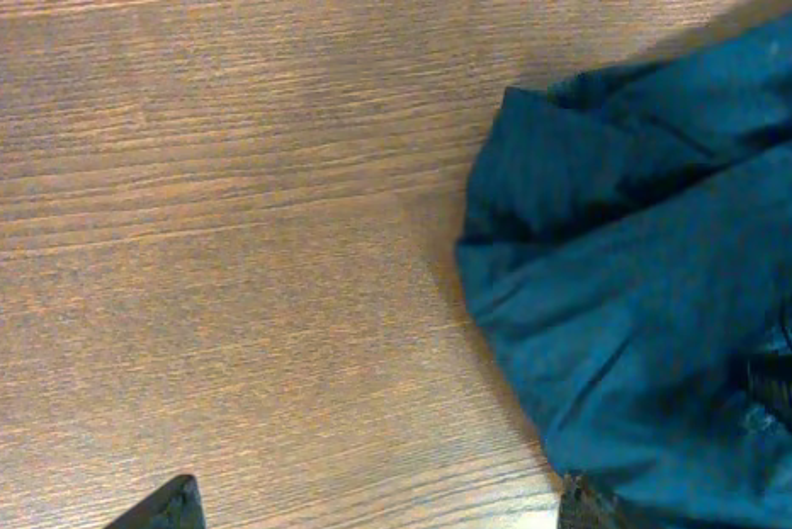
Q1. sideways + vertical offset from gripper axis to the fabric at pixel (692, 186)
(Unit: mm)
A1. right: 147 and up: 9

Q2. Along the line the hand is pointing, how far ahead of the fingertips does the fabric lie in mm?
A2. 191

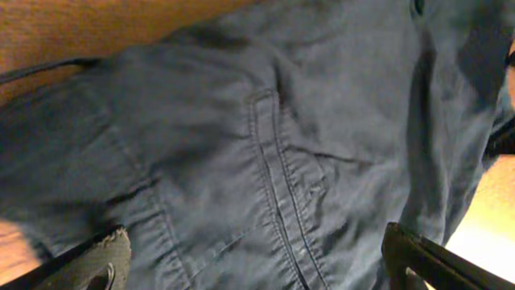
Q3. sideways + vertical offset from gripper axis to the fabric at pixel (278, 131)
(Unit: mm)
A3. right: 13 and up: 8

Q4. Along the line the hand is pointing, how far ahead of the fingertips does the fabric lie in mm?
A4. 80

